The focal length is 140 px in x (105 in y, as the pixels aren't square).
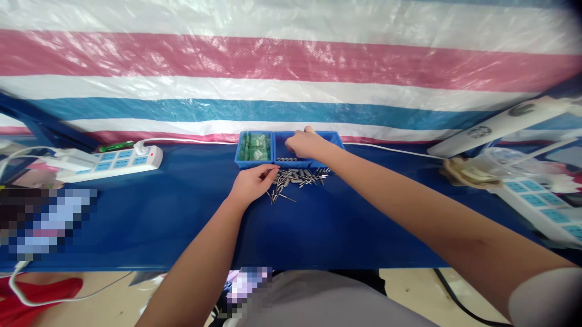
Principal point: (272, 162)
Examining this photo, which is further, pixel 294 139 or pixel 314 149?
pixel 294 139

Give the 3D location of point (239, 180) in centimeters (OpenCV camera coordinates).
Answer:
(-7.1, 5.3, 31.2)

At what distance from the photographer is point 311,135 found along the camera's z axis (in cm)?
32.4

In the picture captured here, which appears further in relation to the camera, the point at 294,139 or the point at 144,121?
the point at 144,121

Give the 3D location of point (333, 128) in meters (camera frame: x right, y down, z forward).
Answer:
(0.188, -0.134, 0.436)

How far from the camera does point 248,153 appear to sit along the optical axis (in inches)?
15.89

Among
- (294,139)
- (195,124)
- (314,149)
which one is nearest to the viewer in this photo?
(314,149)

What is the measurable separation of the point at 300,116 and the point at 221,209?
1.172ft

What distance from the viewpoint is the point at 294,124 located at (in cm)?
41.4

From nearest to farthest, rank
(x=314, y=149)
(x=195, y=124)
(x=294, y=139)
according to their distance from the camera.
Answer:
(x=314, y=149) → (x=294, y=139) → (x=195, y=124)

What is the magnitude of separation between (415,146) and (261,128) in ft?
1.801

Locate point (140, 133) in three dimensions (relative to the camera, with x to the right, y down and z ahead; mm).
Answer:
(-410, -118, 448)

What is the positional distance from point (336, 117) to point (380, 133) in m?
0.162

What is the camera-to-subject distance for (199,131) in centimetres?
42.2

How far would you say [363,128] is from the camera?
42.3cm

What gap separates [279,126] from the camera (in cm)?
42.0

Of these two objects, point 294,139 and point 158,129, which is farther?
point 158,129

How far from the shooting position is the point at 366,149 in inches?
19.27

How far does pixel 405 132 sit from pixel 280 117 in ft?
1.215

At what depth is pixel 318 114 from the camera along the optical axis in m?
0.384

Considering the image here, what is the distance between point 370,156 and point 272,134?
36.7 cm

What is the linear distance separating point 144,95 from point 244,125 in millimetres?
228

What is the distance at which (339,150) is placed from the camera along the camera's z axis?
0.921 ft
